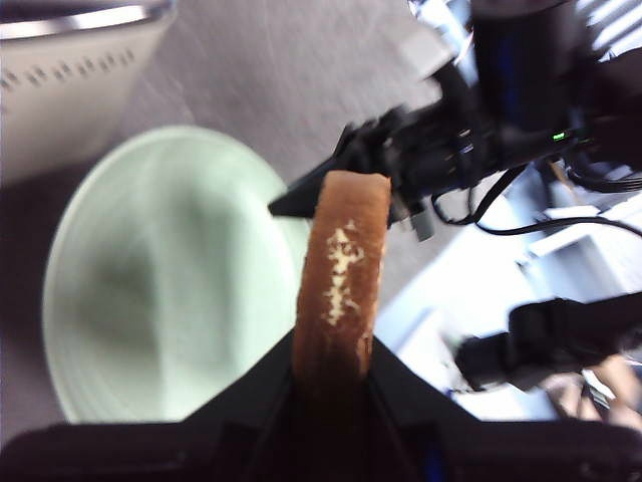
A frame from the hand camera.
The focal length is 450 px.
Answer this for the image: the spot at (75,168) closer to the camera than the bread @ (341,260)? No
